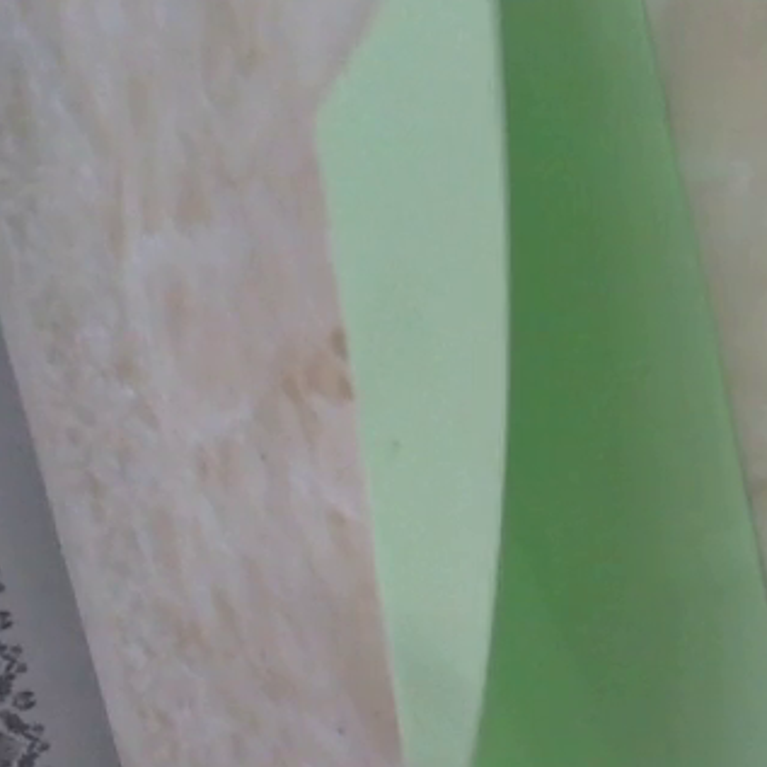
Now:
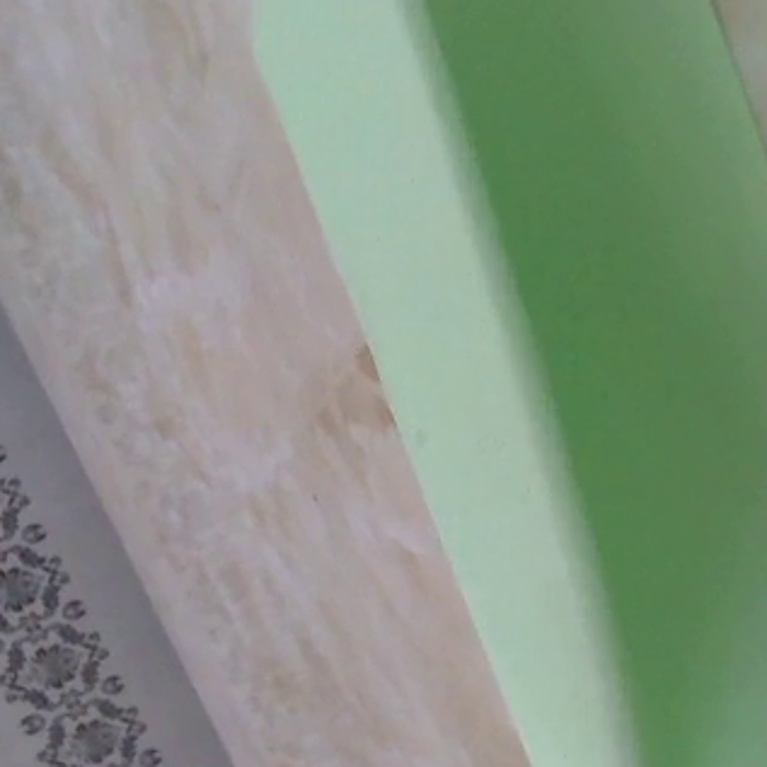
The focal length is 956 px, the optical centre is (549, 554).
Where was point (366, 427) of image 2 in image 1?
[325, 397]
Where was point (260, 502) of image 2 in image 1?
[205, 454]
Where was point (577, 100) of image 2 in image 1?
[555, 166]
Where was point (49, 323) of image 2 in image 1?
[23, 254]
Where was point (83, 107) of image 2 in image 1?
[120, 67]
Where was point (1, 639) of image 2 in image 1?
out of view
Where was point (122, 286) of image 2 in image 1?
[115, 234]
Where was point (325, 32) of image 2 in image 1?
[367, 65]
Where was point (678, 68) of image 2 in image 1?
[631, 161]
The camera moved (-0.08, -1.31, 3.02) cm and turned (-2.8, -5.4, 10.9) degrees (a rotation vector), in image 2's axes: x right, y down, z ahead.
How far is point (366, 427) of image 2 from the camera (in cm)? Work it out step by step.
In image 1: (325, 397)
Lens distortion: small
Without the rotation = (325, 397) rotated by (2.8, 5.4, -10.9) degrees = (387, 389)
Disparity in y = 389 - 427 = -38 px
Pixels from centre = 389 - 554 = -165 px
Depth = (focal length * move down - pixels from centre * move ahead) / disparity = (956 * (-1.31) - (-165) * 3.02) / (-38) = (-1252.36 - (-498.3)) / (-38) = -754.06 / (-38) = 19.8 cm
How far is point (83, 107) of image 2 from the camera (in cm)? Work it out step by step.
In image 1: (120, 67)
Lens distortion: small
Without the rotation = (120, 67) rotated by (2.8, 5.4, -10.9) degrees = (129, 110)
Disparity in x = 129 - 83 = 46 px
Pixels from centre = 129 - 549 = -420 px
Depth = (focal length * move right - pixels from centre * move ahead) / disparity = (956 * (-0.08) - (-420) * 3.02) / 46 = (-76.48 - (-1268.4)) / 46 = 1191.92 / 46 = 25.9 cm
